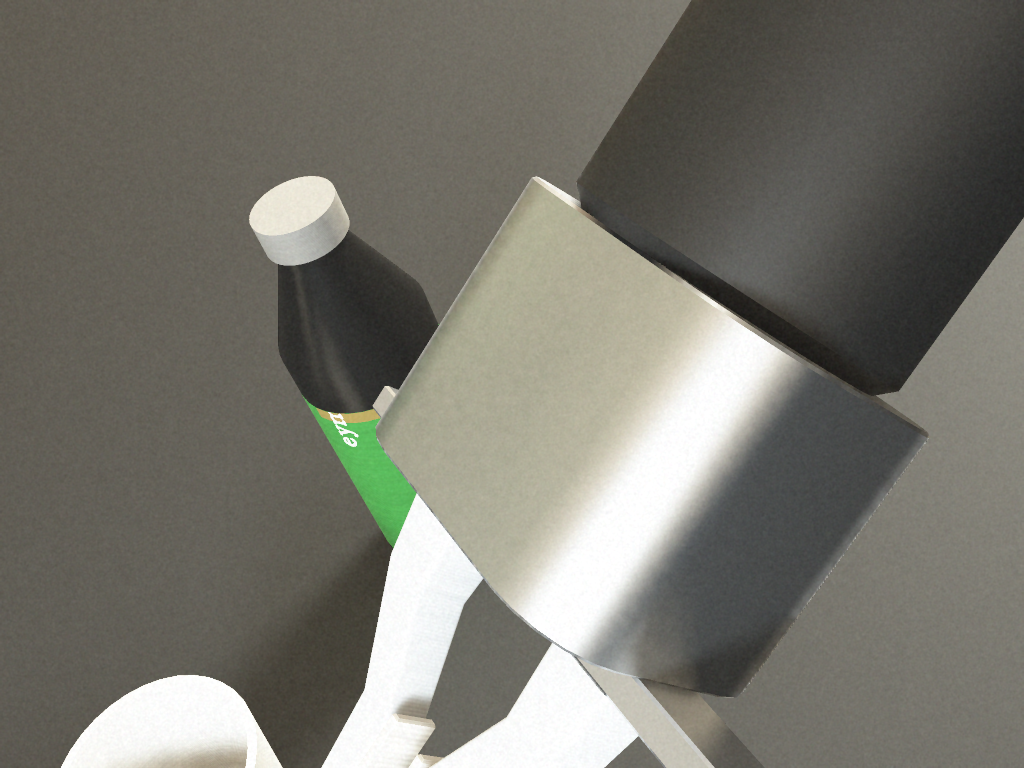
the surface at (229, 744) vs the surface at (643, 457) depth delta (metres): 0.236
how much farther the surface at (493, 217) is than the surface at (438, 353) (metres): 0.451
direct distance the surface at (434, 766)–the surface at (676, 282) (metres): 0.097
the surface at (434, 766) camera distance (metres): 0.210
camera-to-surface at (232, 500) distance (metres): 0.561
